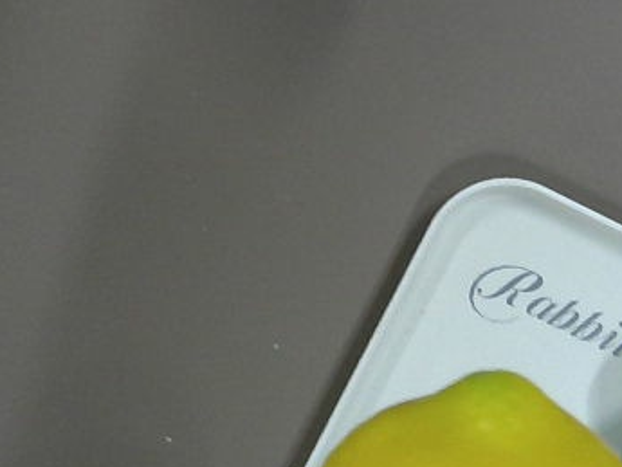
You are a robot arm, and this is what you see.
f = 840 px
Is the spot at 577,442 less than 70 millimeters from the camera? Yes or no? No
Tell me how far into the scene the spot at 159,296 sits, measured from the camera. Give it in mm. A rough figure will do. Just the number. 375
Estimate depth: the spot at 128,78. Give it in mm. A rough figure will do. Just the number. 359
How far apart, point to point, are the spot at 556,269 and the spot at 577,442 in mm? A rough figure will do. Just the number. 214
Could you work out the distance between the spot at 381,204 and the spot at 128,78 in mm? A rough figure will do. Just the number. 118
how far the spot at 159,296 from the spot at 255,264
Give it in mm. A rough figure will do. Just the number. 44
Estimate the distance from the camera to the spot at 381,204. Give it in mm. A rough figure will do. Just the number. 357
